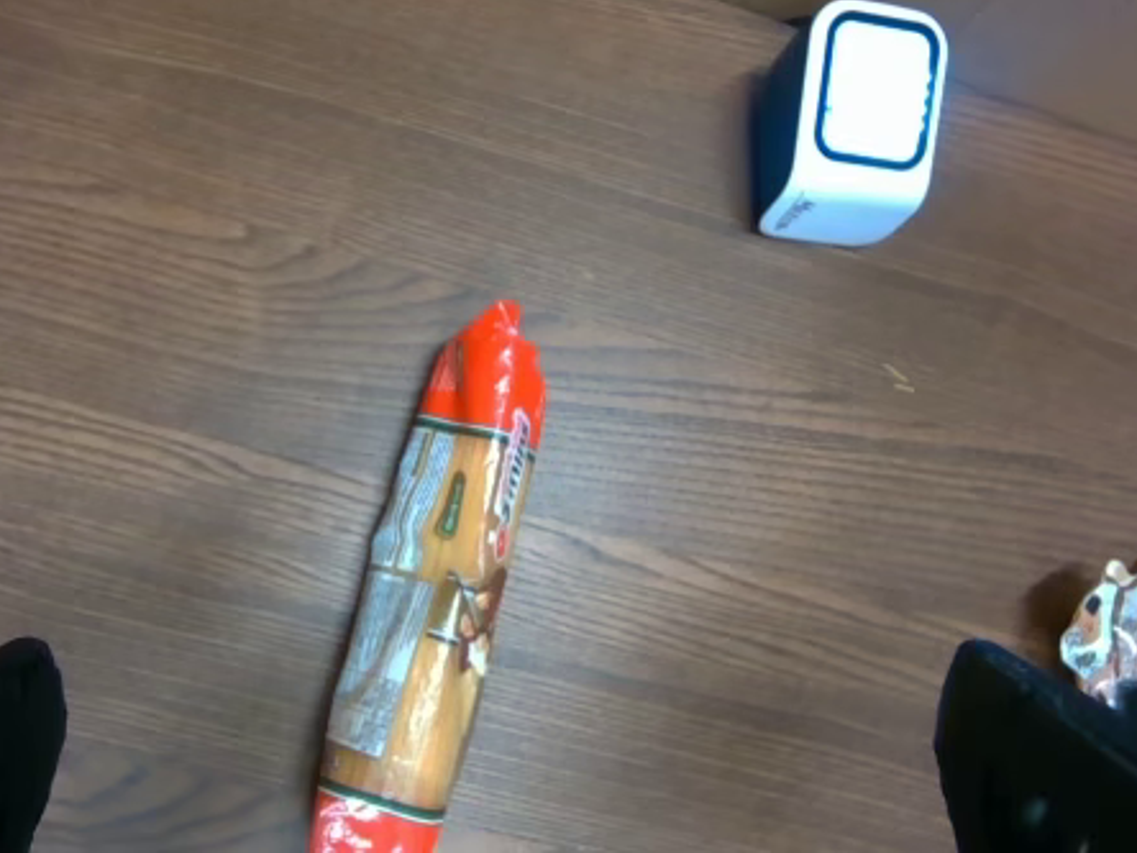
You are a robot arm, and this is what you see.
the small white barcode scanner at [846, 121] depth (from camera) (millimeters) ... 477
required jaw opening for the small white barcode scanner at [846, 121] (millimeters) ... 106
